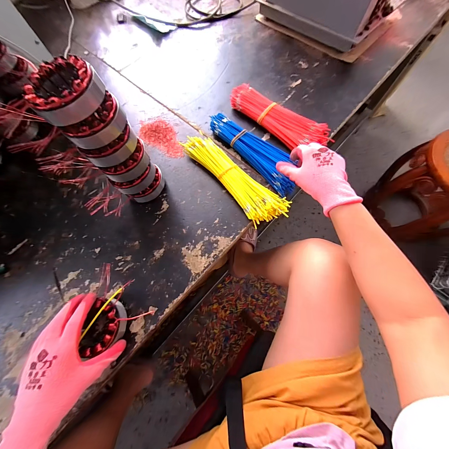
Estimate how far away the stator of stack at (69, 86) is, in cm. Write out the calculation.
Endpoints: (37, 114), (88, 63)
Physical size ≈ 9.1 cm
Size in the image = √((88 − 37)² + (114 − 63)²) = 72 px
Focal length ≈ 200 px
Depth = focal length × physical size / size in the image = 200 × 9.1 / 72 = 25.3 cm
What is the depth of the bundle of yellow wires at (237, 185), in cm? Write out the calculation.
Endpoints: (187, 138), (287, 217)
Physical size ≈ 27.6 cm
Size in the image = √((287 − 187)² + (217 − 138)²) = 127 px
Depth = focal length × physical size / size in the image = 200 × 27.6 / 127 = 43.5 cm
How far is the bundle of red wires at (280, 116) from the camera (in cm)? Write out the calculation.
Endpoints: (230, 95), (327, 144)
Physical size ≈ 26.4 cm
Size in the image = √((327 − 230)² + (144 − 95)²) = 109 px
Depth = focal length × physical size / size in the image = 200 × 26.4 / 109 = 48.4 cm
